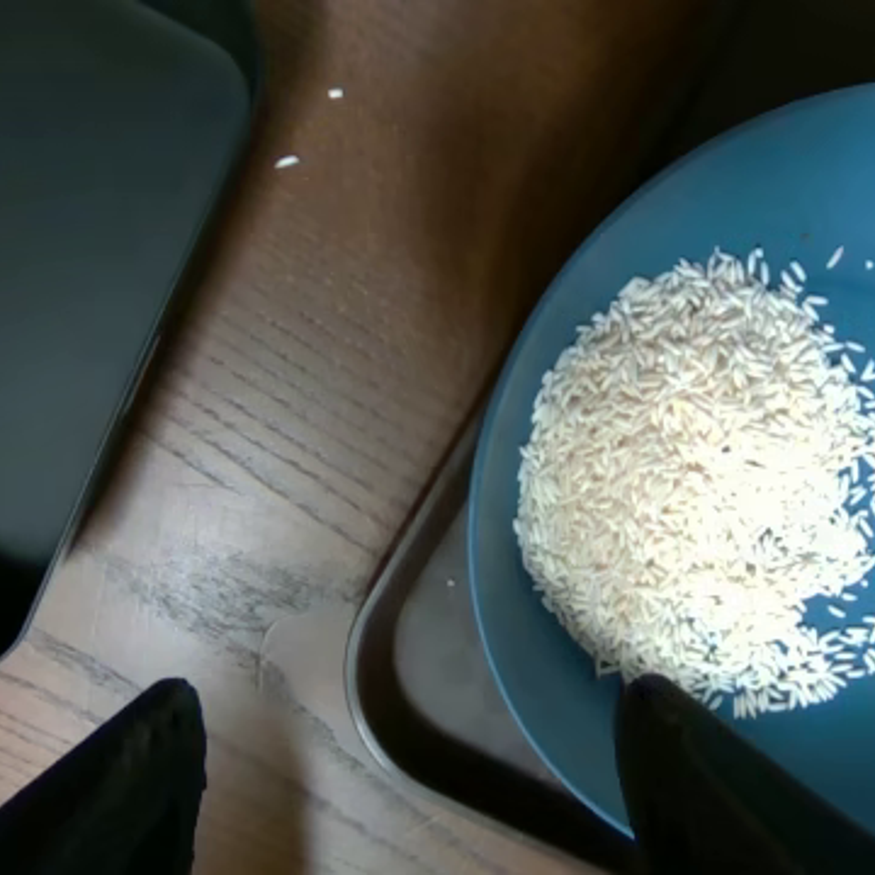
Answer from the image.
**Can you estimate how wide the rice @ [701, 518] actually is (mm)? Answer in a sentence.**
A gripper closing on the rice @ [701, 518] needs an opening of about 110 mm.

